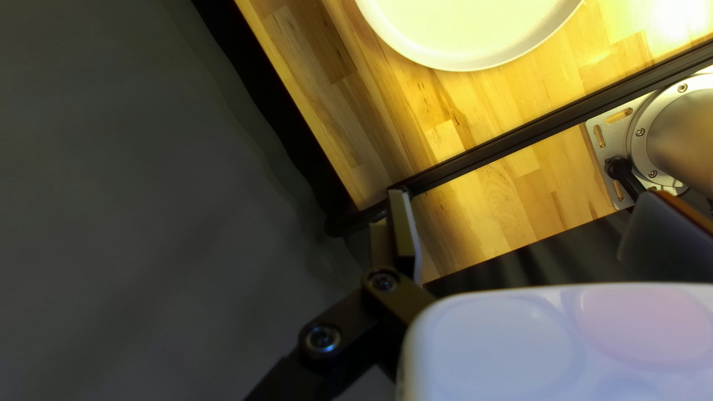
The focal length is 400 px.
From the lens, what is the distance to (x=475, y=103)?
0.452m

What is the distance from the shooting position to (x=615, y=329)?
0.069 meters

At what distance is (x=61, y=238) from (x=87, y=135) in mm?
97

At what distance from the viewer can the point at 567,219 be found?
0.499 m

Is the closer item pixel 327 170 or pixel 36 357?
pixel 36 357

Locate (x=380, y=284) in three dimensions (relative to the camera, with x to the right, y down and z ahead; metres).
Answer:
(0.007, 0.019, 0.102)

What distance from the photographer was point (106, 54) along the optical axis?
0.376 meters

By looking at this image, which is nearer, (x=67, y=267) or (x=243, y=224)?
(x=67, y=267)

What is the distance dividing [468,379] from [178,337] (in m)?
0.315

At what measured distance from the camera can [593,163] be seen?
1.536 feet

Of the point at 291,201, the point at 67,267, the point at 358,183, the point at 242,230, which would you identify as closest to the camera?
the point at 67,267

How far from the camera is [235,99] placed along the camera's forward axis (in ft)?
1.830

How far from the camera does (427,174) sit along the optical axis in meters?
0.485

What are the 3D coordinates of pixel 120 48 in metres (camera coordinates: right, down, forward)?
(-0.233, -0.163, 0.395)

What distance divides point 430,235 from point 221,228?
26.7 cm

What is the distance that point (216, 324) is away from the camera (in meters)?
0.363

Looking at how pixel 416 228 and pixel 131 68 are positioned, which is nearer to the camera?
pixel 131 68

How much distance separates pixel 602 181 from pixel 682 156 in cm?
9.8

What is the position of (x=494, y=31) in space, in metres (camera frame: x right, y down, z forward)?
(0.148, -0.189, 0.413)

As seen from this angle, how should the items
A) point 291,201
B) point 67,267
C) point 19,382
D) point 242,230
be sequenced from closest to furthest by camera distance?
point 19,382 → point 67,267 → point 242,230 → point 291,201

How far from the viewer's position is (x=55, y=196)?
281 mm

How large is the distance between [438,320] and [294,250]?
471 millimetres

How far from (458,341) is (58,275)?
0.949 feet
